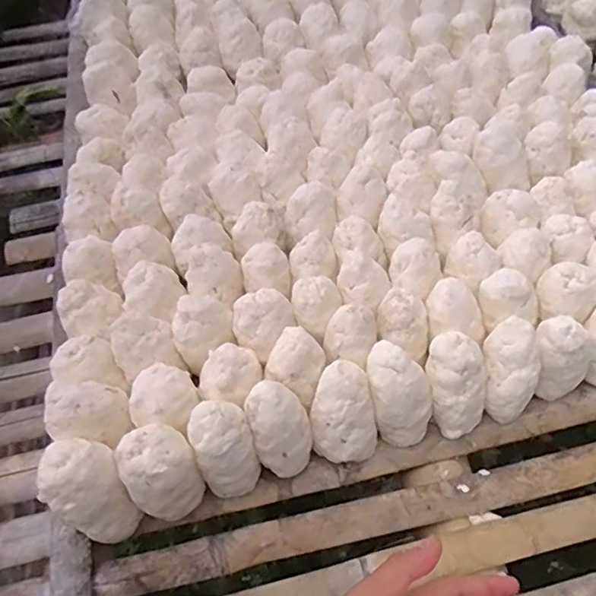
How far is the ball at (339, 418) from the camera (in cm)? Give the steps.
Opposite edges: (335, 360), (348, 462)
True size ≈ 11.7 cm
Size in pixels = √((348 - 335)² + (462 - 360)²) = 103 px
Focal length ≈ 550 px
Distance from the camera = focal length · true size / size in pixels = 550 · 11.7 / 103 = 62.5 cm
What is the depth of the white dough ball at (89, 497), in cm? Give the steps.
Opposite edges: (37, 497), (129, 498)
True size ≈ 9.6 cm
Size in pixels = √((129 - 37)² + (498 - 497)²) = 92 px
Distance from the camera = focal length · true size / size in pixels = 550 · 9.6 / 92 = 57.4 cm
